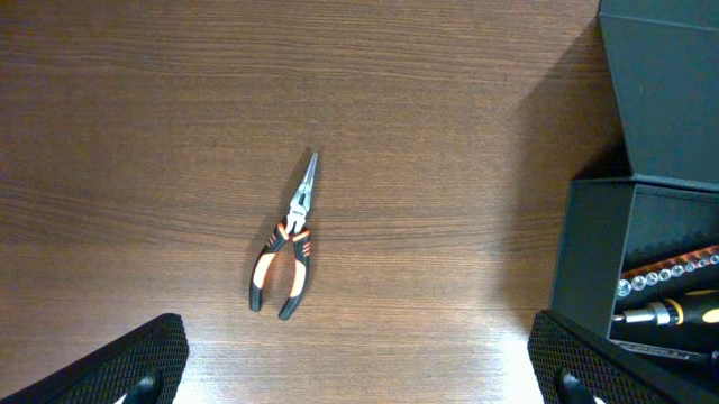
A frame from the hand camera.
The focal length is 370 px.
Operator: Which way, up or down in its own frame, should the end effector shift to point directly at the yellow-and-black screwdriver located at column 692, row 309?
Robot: Down
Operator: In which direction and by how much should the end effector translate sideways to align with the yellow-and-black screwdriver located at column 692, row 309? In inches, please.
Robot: Right 12.7 in
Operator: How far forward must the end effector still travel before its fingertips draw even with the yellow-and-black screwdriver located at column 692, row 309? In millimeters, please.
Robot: 200 mm
